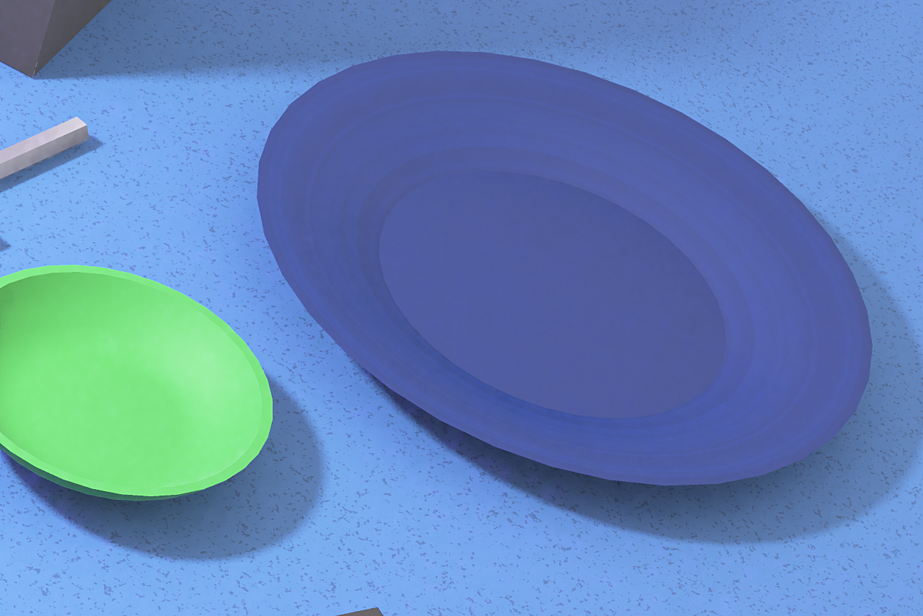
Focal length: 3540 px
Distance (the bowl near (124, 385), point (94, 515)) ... 0.050 m
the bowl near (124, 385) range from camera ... 0.987 m
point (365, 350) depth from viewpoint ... 1.010 m
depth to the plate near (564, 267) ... 1.090 m
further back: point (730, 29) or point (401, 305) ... Point (730, 29)
